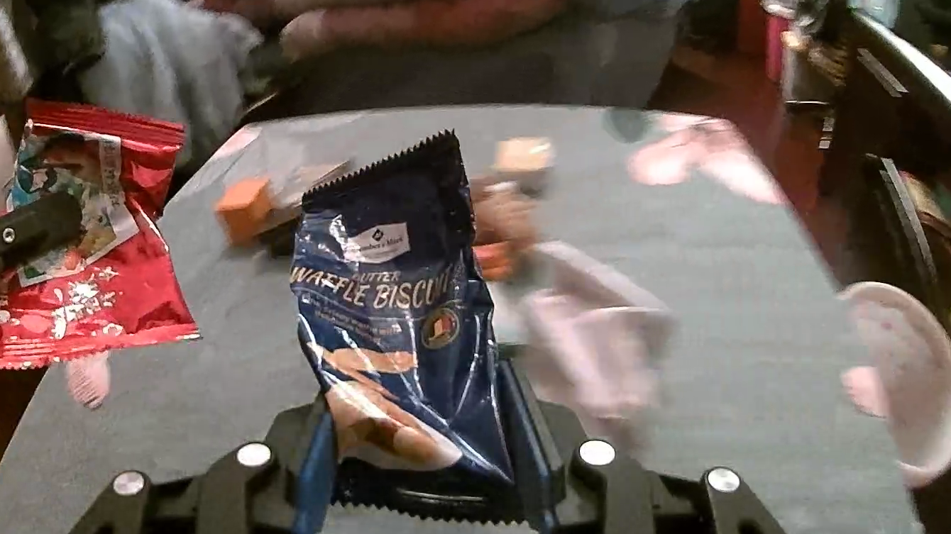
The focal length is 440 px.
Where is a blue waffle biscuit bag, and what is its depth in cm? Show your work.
Position in the image: (392, 293)
Edges: (299, 335), (492, 305)
Apparent size = sqrt((492 - 299)^2 + (335 - 305)^2) = 195 px
Physical size: about 5.8 cm
Depth = focal length * physical size / apparent size = 440 * 5.8 / 195 = 13.1 cm
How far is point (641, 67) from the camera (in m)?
0.977
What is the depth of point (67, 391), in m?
0.232
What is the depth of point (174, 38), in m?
0.604
